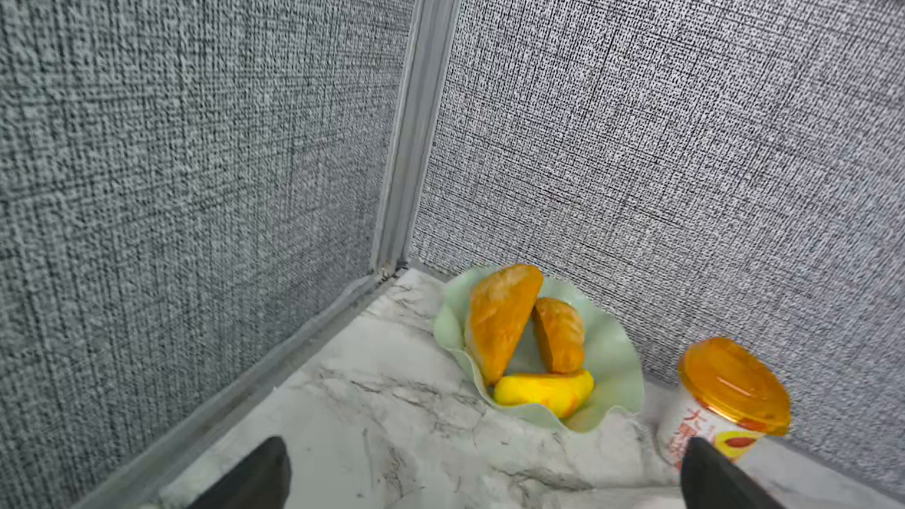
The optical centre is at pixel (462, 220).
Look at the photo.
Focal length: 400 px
**Question:** In the camera frame (x right, y down, z forward), what are the coordinates of the small jar if the origin is placed at the point where the gripper's fingertips meet? Use m.
**Answer:** (0.233, 0.100, 0.263)

